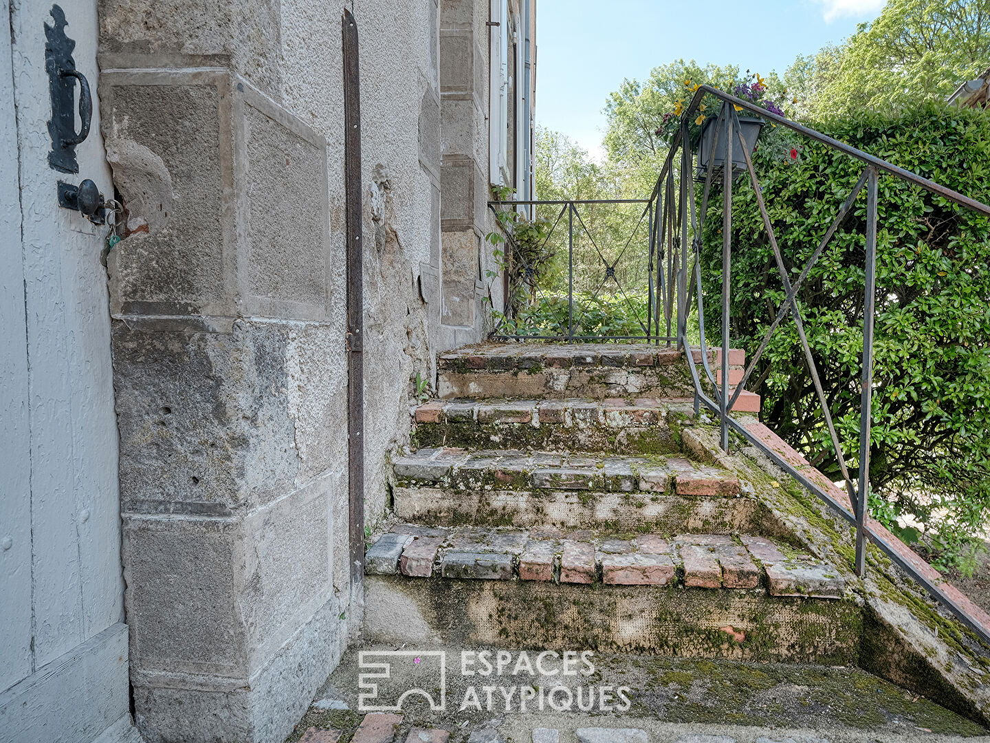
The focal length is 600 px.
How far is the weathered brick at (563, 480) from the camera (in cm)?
199.2
